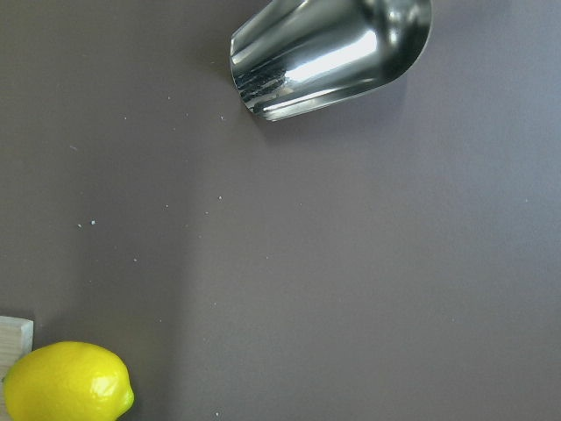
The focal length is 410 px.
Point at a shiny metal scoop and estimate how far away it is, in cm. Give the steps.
Pixel: (324, 53)
Edge pixels: (230, 60), (415, 60)
Span in the image = 415 - 230 = 185 px
True span ~ 13.5 cm
Distance from the camera = focal length * true span / span in the image = 410 * 13.5 / 185 = 29.9 cm
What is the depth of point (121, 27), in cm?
31.3
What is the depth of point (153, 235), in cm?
32.7
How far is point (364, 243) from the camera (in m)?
0.334
